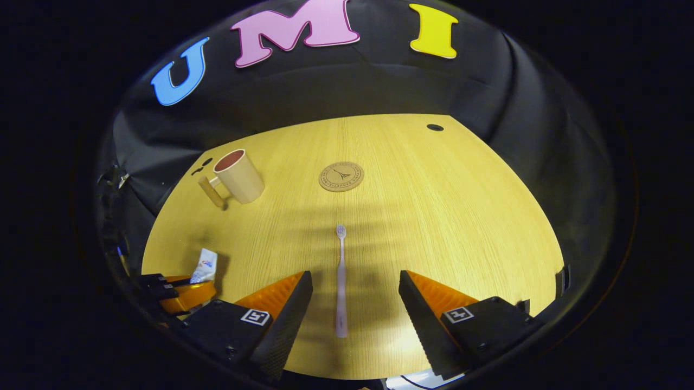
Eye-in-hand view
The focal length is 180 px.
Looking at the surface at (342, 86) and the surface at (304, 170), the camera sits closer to the surface at (304, 170).
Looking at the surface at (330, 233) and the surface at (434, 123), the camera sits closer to the surface at (330, 233).
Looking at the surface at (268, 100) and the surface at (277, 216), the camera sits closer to the surface at (277, 216).
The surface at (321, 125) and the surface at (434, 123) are 14.6 inches apart.
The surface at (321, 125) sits 20.8 inches from the camera.
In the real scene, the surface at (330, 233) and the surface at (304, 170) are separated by 7.3 inches, point to point.
